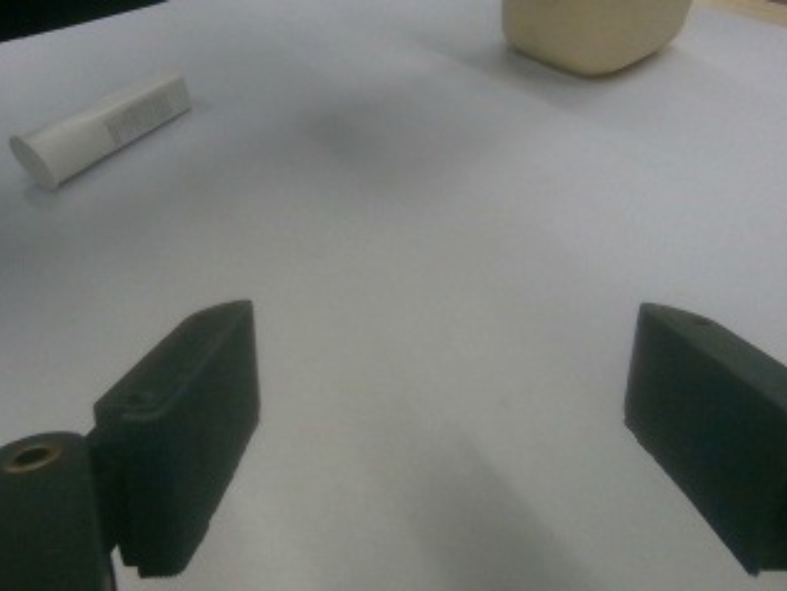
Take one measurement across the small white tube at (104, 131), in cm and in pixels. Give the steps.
Real span ~ 9.0 cm
Edges: (24, 166), (189, 96)
Span in pixels = sqrt((189 - 24)**2 + (166 - 96)**2) = 179 px
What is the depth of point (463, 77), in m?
0.30
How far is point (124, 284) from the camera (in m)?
0.20
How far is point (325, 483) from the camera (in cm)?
14.5
